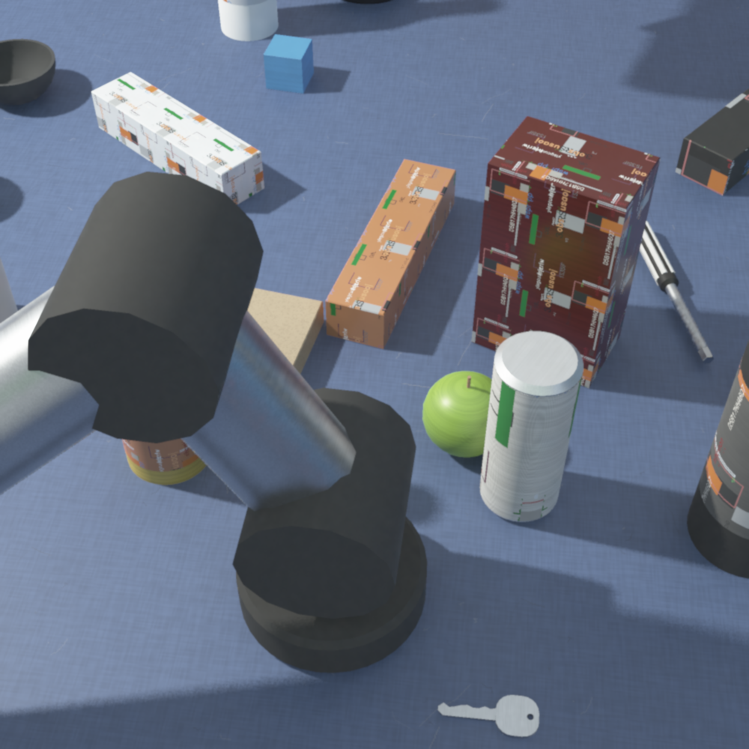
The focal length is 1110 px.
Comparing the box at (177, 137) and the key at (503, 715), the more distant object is the box.
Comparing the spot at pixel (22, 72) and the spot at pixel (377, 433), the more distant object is the spot at pixel (22, 72).
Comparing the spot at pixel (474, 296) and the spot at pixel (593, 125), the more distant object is the spot at pixel (593, 125).
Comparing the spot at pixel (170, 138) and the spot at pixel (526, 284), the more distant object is the spot at pixel (170, 138).
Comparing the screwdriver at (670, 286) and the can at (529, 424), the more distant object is the screwdriver.
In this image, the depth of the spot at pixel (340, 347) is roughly 86 cm.
